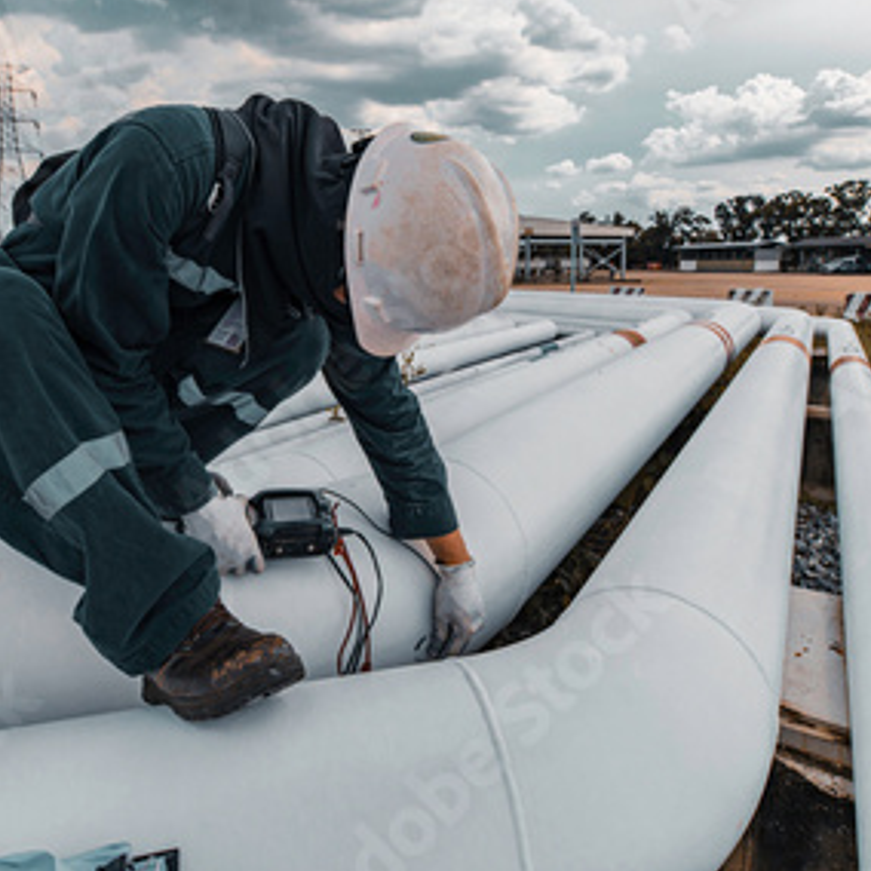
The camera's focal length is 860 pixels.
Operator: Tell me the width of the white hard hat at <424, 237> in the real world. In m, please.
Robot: About 0.212 m.
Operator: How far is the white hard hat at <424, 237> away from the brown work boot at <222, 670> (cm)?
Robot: About 55.6 cm, straight-line.
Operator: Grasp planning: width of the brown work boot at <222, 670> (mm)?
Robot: I'd estimate 122 mm.
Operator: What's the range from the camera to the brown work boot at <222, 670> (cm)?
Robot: Around 97.7 cm.
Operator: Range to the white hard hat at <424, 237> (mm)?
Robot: Estimated at 1049 mm.
